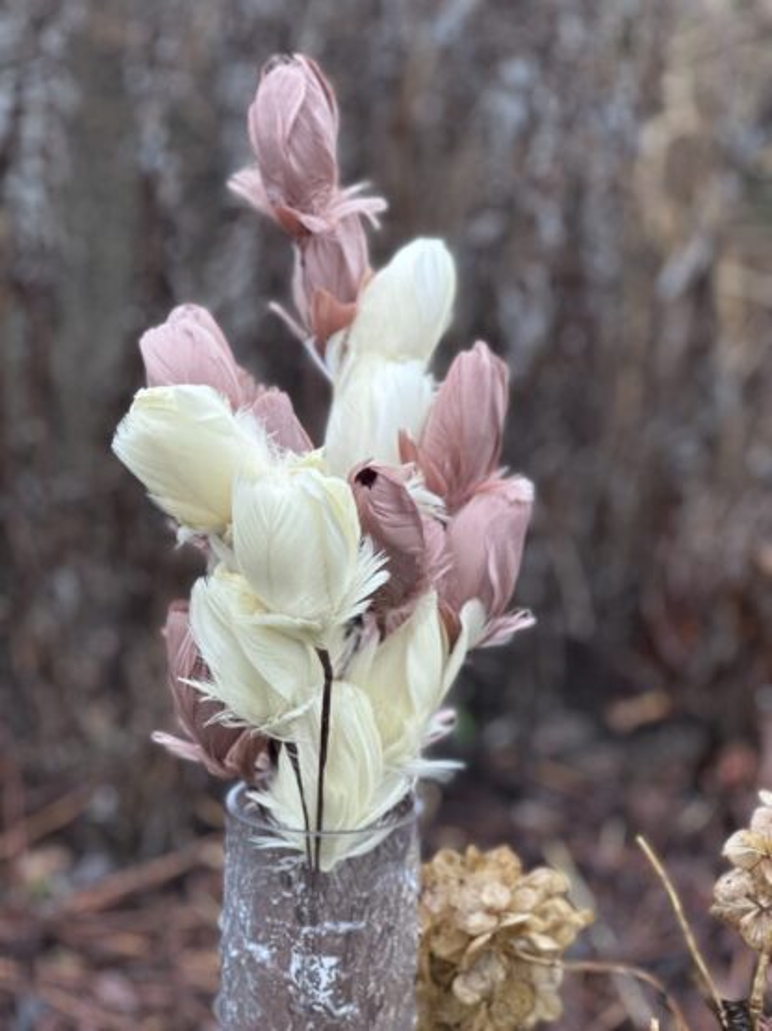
lens-to-white feather flower at pixel (342, 779) distance (centimetres): 114
lens-to-clear glass vase rim distance (centimetres): 116
lens-to-pointed flower bud at pixel (203, 712) distance (centimetres): 114
lens-to-spot at pixel (409, 576) distance (centimetres): 110
lens-to-glass vase distance (centimetres): 115
